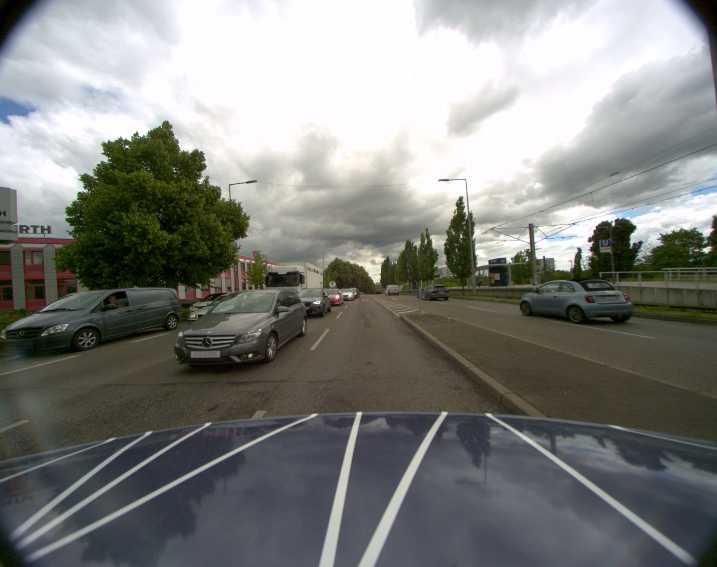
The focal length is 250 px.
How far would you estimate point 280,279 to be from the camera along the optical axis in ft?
63.8

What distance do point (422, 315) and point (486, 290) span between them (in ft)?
73.4

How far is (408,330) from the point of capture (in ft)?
29.6

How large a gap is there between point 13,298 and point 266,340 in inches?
1538

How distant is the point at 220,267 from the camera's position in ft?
63.6

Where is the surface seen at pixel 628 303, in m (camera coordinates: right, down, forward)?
(7.72, 0.50, 7.23)

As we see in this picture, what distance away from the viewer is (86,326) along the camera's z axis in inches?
292

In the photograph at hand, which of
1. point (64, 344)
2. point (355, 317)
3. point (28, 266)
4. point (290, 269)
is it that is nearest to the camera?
point (64, 344)

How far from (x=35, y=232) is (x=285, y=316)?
121 ft

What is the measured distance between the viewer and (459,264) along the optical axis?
25.5m

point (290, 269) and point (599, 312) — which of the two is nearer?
point (599, 312)

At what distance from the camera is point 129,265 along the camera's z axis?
1272 cm

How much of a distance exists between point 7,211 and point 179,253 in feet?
38.2

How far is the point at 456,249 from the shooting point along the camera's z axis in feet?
85.0

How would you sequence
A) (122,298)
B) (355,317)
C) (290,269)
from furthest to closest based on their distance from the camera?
(290,269) > (355,317) > (122,298)

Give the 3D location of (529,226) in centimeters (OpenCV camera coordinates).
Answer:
(1742, -606, 2579)

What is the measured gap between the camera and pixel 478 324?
32.2 feet

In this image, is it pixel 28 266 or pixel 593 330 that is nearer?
pixel 593 330

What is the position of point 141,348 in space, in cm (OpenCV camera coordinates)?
(-670, 190, 772)

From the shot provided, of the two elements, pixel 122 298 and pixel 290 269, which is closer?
pixel 122 298

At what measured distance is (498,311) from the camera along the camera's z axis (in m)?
13.3

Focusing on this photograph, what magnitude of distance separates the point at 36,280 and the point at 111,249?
22.8 m

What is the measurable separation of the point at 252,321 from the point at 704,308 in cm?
2025
